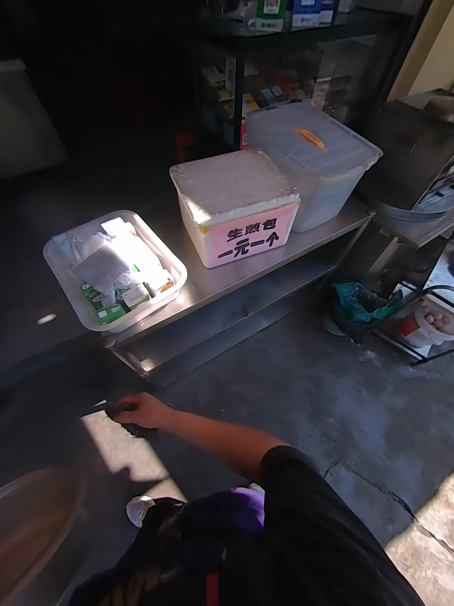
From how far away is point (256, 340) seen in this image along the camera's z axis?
1.48 meters

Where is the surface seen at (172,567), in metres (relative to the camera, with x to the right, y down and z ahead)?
(-0.051, 0.244, 0.215)

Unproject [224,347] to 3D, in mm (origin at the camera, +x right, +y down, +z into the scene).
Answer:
(-15, 274, 1433)

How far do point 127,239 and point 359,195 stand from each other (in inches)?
43.25

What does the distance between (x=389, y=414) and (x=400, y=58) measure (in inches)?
74.74

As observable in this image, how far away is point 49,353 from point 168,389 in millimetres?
711

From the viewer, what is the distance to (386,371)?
1.42 m

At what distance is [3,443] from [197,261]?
150.5cm

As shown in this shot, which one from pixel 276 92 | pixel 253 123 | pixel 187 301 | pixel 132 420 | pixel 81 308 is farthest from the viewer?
pixel 276 92

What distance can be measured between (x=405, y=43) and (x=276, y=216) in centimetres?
134.8

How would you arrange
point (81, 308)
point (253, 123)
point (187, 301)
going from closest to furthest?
point (81, 308) < point (187, 301) < point (253, 123)

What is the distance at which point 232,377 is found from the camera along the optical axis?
1358 millimetres

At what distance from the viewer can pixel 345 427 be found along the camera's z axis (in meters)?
1.26

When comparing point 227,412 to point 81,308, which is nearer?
point 81,308

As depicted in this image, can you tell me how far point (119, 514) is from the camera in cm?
105.1

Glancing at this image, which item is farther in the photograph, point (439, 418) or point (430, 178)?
point (439, 418)

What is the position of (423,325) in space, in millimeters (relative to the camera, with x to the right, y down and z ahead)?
(1115, 129, 1319)

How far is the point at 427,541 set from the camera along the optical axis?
1049 millimetres

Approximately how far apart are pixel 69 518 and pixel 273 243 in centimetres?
89.1

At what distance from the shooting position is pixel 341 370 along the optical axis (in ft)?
4.56

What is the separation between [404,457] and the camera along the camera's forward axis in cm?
120.6

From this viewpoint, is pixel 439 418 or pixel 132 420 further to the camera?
pixel 439 418

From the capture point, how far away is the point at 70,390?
4.476ft
